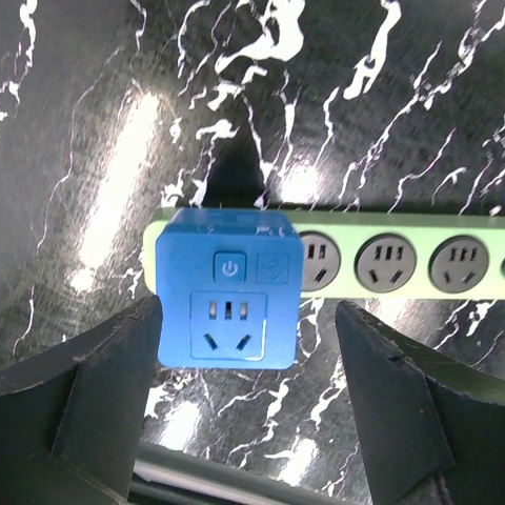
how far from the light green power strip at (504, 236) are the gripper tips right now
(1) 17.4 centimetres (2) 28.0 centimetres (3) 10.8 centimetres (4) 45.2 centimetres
1
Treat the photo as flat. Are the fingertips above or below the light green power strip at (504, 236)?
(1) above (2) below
2
